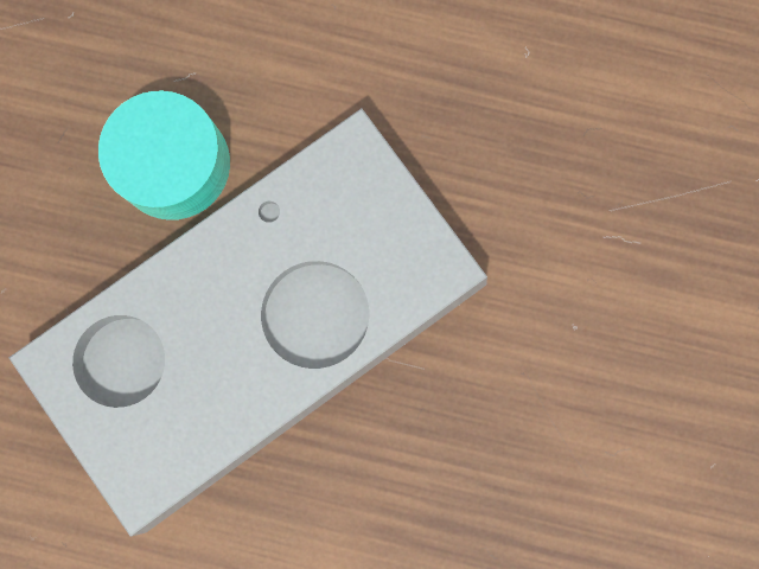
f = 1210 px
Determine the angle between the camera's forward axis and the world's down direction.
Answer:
~9 degrees.
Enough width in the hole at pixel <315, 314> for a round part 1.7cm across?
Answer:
Yes.
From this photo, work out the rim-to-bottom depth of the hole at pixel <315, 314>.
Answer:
~0.7cm.
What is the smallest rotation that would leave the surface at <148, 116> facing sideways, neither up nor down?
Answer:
~90 degrees.
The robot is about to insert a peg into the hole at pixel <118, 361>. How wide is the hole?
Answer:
~2.8cm.
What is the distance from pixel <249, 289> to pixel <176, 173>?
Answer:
~4.2cm.
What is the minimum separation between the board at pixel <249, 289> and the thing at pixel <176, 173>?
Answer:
~0.8cm.
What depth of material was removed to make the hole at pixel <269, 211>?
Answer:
~0.4cm.
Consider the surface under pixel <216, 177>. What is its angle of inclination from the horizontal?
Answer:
~89 degrees.
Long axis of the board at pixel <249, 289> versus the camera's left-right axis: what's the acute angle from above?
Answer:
~36 degrees.
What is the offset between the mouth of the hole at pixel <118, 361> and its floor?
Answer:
~1.0cm.
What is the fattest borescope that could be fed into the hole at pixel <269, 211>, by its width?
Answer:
~0.7cm.
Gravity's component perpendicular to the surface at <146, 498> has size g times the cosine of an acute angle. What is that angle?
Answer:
~0 degrees.
